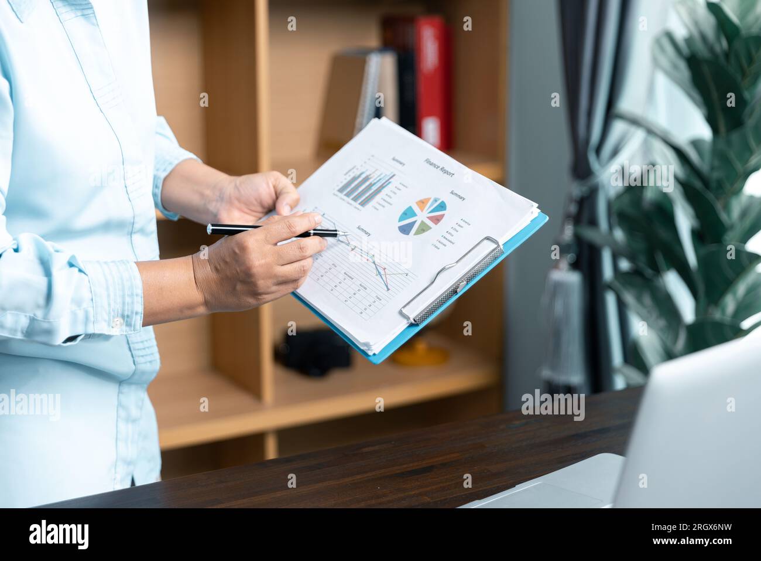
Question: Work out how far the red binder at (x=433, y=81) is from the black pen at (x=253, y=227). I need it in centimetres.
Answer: Roughly 112.1 centimetres.

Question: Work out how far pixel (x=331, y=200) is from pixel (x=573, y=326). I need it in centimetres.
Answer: Roughly 83.7 centimetres.

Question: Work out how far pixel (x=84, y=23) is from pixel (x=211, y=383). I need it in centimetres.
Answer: Roughly 112.2 centimetres.

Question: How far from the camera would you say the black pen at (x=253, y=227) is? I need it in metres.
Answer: About 1.466 metres from the camera.

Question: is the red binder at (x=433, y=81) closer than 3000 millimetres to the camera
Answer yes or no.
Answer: Yes

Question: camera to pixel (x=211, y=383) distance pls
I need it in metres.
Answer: Pixel (x=211, y=383) sits about 2.464 metres away.

